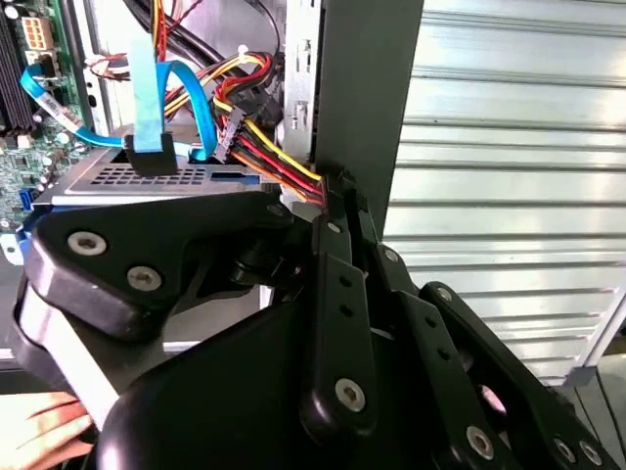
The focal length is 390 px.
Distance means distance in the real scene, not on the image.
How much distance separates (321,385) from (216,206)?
56 mm

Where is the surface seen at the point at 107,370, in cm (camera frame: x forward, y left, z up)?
(6.3, 3.4, -2.3)

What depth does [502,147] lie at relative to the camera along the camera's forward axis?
363mm

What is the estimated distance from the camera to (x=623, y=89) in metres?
0.346

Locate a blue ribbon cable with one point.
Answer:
(144, 79)

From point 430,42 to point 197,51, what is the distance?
185mm

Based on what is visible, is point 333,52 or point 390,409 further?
point 333,52

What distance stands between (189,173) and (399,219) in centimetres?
23.3

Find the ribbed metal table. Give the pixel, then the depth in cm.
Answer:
[508, 146], 36.3 cm

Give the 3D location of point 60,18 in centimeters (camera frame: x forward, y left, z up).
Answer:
(25.6, 16.8, 14.4)

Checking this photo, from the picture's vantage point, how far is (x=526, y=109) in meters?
0.346

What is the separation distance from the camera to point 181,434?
5.4 centimetres

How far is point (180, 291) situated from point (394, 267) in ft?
0.233

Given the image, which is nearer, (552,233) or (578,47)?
(578,47)

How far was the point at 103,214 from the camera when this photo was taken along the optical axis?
79mm

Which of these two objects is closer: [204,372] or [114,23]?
[204,372]

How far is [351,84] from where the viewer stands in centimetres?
15.0

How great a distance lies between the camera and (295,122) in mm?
158

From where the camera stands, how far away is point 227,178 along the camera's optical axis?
0.729 ft
